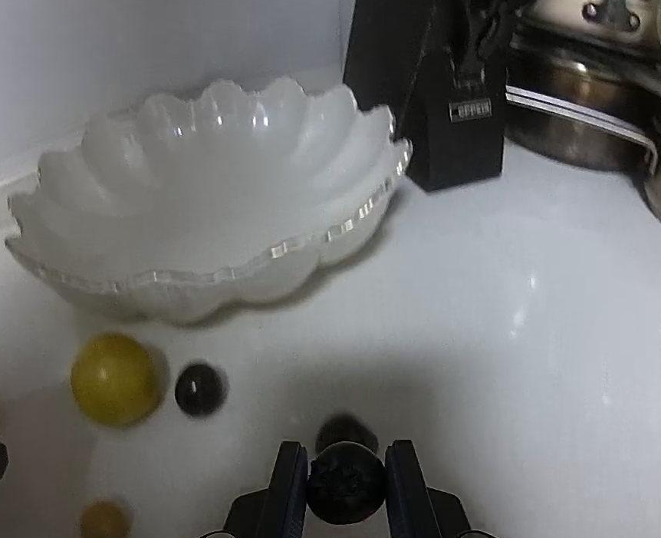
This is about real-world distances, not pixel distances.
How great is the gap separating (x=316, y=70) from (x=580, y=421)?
0.42 m

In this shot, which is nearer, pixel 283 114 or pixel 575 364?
pixel 575 364

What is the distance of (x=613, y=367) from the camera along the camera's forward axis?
240mm

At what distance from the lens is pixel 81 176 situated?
1.165 ft

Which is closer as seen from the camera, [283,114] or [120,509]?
[120,509]

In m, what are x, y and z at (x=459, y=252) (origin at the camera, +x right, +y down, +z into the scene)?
(0.090, -0.013, 0.324)

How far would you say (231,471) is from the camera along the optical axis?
20.6 centimetres

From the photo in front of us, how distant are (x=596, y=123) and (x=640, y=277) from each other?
0.486 feet

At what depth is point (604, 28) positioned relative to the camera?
335mm

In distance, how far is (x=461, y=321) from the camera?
0.27 meters

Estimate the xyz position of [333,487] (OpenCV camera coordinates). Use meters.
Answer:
(0.001, 0.052, 0.104)

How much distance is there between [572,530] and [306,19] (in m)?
0.48

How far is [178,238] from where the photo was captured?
13.28 inches

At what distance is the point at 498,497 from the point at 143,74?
441mm

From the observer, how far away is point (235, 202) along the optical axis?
369 millimetres

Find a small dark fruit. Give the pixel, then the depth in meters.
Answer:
[346, 483], 0.104 meters

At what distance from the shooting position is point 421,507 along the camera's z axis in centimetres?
8.3

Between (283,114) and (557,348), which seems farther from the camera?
(283,114)
